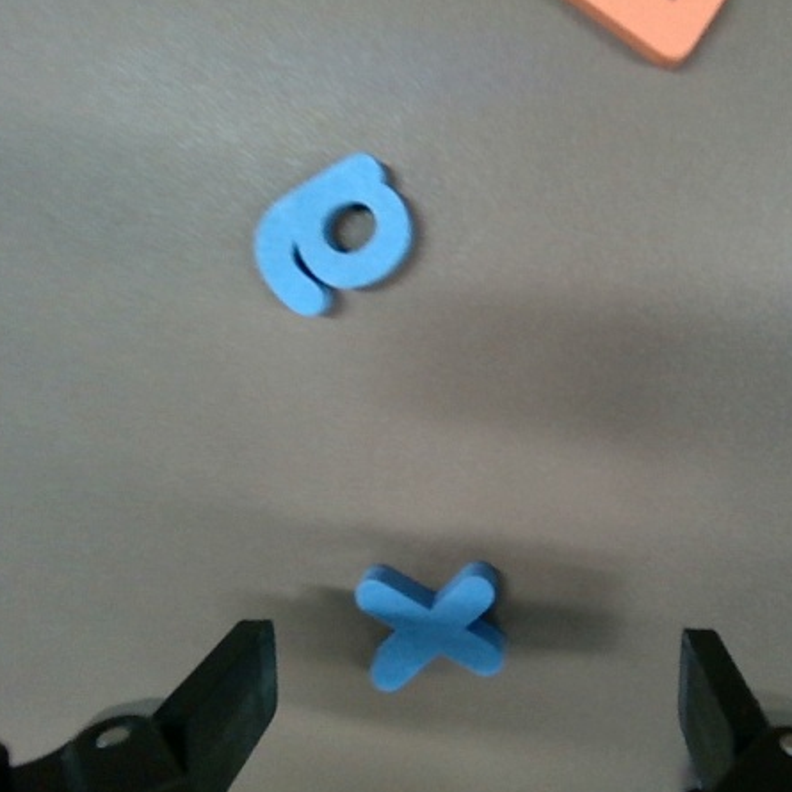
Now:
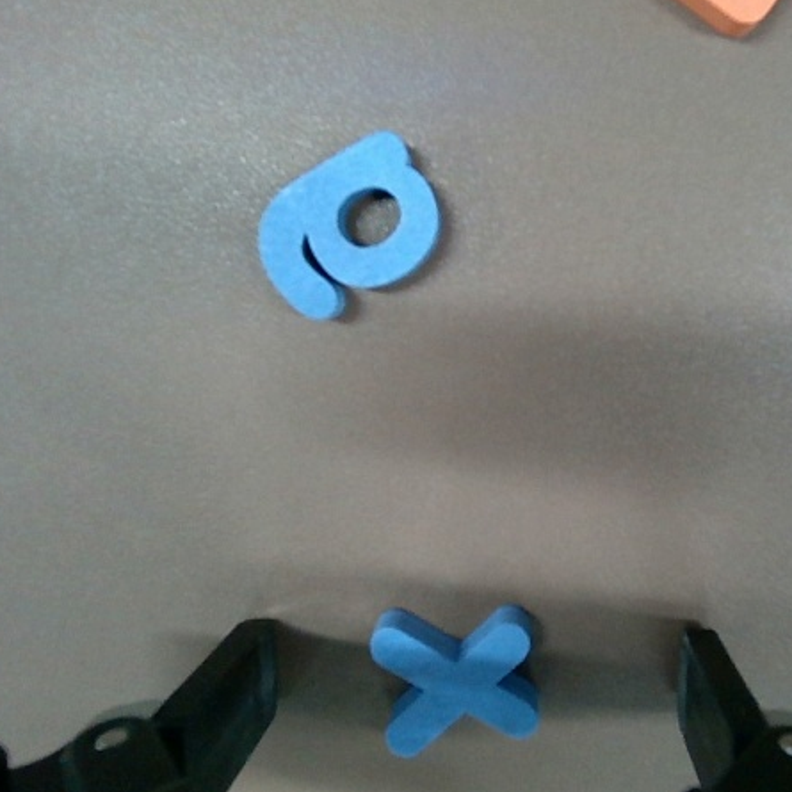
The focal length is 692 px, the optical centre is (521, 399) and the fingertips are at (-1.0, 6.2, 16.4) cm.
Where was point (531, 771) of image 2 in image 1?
[497, 704]
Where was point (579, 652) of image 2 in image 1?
[541, 600]
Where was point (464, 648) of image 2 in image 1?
[438, 598]
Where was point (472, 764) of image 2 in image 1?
[446, 697]
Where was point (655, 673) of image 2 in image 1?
[607, 620]
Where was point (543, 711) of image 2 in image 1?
[507, 652]
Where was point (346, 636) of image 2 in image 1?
[336, 584]
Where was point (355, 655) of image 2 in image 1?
[343, 601]
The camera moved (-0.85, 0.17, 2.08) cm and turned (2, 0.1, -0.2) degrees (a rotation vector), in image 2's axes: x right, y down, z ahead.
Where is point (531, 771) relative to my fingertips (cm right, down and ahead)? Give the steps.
Same point in image 1: (497, 704)
Lens distortion: small
Without the rotation = (497, 704) rotated by (-2, -0.1, 0.2) degrees = (494, 733)
Disparity in y = 733 - 771 = -38 px
Pixels from centre = 733 - 399 = 334 px
Depth = (focal length · move down - pixels from centre · move ahead) / disparity = (692 · 0.17 - 334 · 2.08) / (-38) = (117.64 - 694.72) / (-38) = -577.08 / (-38) = 15.2 cm
Right of the camera = (x - centre x) · depth / focal length = (531 - 521) · 15.2 / 692 = 0.2 cm
Down from the camera = (y - centre y) · depth / focal length = (771 - 399) · 15.2 / 692 = 8.2 cm
Offset = (right, down, depth) - fingertips = (0.2, 8.2, 15.2) - (-1.0, 6.2, 16.4) = (1.2, 2.0, -1.2) cm
Between the fingers? no
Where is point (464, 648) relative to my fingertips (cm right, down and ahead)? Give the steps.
Same point in image 1: (438, 598)
Lens distortion: small
Without the rotation = (438, 598) rotated by (-2, -0.1, 0.2) degrees = (435, 624)
Disparity in x = 435 - 464 = -29 px
Pixels from centre = 435 - 521 = -86 px
Depth = (focal length · move right - pixels from centre · move ahead) / disparity = (692 · (-0.85) - (-86) · 2.08) / (-29) = (-588.2 - (-178.88)) / (-29) = -409.32 / (-29) = 14.1 cm
Right of the camera = (x - centre x) · depth / focal length = (464 - 521) · 14.1 / 692 = -1.2 cm
Down from the camera = (y - centre y) · depth / focal length = (648 - 399) · 14.1 / 692 = 5.1 cm
Offset = (right, down, depth) - fingertips = (-1.2, 5.1, 14.1) - (-1.0, 6.2, 16.4) = (-0.2, -1.1, -2.3) cm
Between the fingers? maybe
